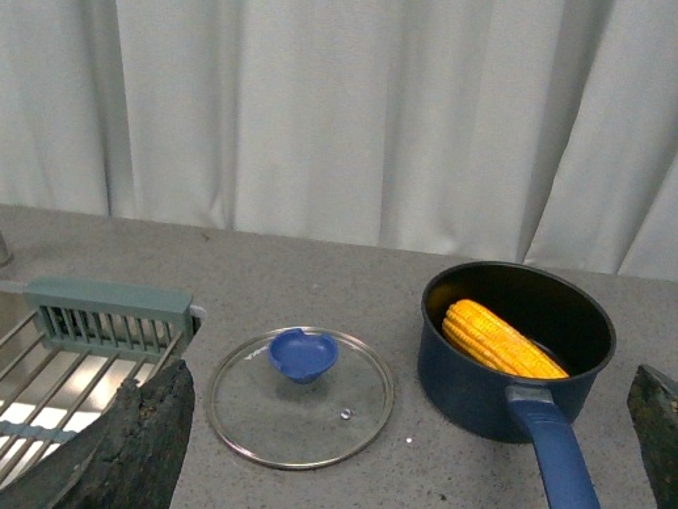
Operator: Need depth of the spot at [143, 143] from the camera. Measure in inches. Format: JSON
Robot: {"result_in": 27.0}
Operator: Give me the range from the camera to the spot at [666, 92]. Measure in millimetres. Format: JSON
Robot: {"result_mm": 571}
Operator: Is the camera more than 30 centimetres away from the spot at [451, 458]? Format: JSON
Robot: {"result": true}
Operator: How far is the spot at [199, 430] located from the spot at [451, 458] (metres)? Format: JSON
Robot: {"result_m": 0.213}
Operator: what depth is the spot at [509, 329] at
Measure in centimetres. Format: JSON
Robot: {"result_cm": 48.2}
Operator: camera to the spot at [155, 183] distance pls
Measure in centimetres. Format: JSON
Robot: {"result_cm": 72.1}
